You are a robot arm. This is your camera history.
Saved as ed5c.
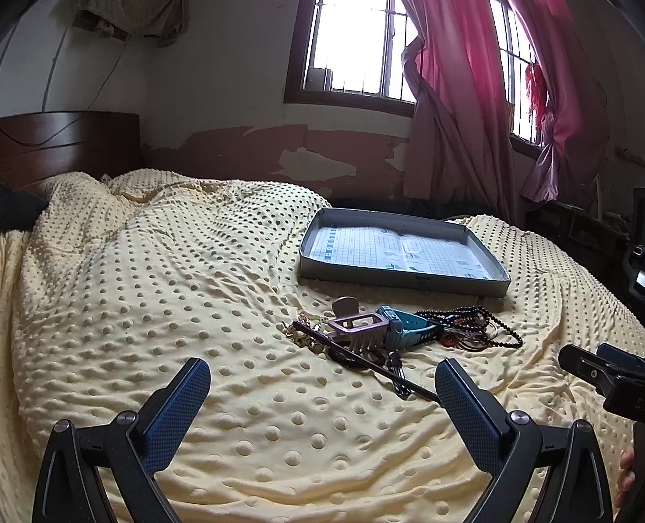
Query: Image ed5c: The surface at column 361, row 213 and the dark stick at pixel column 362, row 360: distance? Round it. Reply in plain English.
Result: The actual distance between the surface at column 361, row 213 and the dark stick at pixel column 362, row 360 is close to 16 inches.
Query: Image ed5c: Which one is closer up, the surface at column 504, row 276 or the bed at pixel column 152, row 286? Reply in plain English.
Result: The nearer to the camera, of the surface at column 504, row 276 and the bed at pixel column 152, row 286, is the bed at pixel column 152, row 286.
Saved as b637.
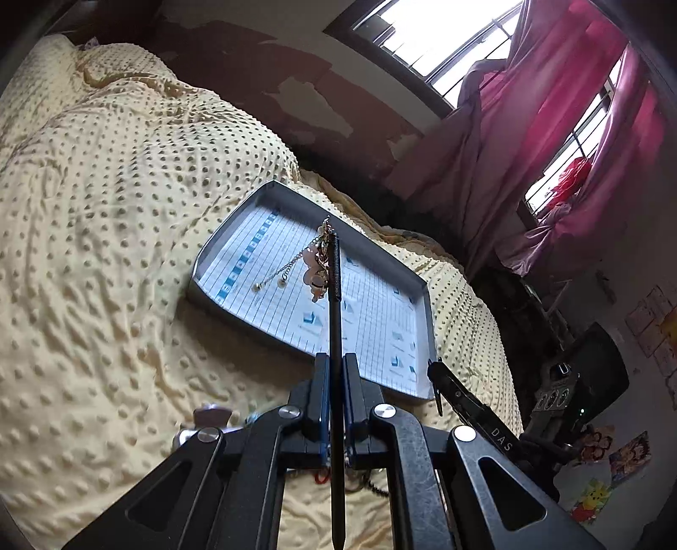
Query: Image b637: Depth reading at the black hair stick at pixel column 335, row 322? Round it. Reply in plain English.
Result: The depth of the black hair stick at pixel column 335, row 322 is 5 inches.
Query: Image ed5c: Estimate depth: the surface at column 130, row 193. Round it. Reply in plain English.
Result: From the lens, the surface at column 130, row 193 is about 26 inches away.
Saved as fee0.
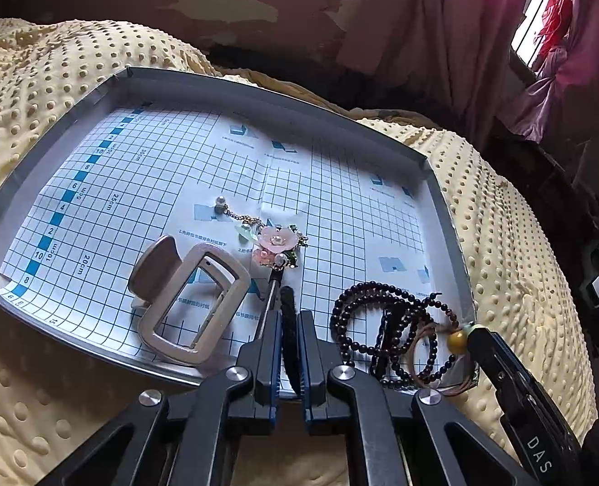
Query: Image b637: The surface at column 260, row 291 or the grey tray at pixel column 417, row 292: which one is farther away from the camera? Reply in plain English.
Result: Comparing the surface at column 260, row 291 with the grey tray at pixel column 417, row 292, the object at greater depth is the grey tray at pixel column 417, row 292.
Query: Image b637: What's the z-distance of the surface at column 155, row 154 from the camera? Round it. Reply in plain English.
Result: From where the picture was taken, the surface at column 155, row 154 is about 10 inches away.
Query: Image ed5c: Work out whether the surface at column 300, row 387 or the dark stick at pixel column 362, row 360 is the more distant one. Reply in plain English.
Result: Comparing how far the surface at column 300, row 387 and the dark stick at pixel column 362, row 360 are from the camera, the farther is the dark stick at pixel column 362, row 360.
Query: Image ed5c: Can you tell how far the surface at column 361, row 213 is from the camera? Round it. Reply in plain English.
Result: The range from the camera to the surface at column 361, row 213 is 23 inches.
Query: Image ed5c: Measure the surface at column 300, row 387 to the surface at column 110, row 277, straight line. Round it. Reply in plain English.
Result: The Euclidean distance from the surface at column 300, row 387 to the surface at column 110, row 277 measures 10 inches.
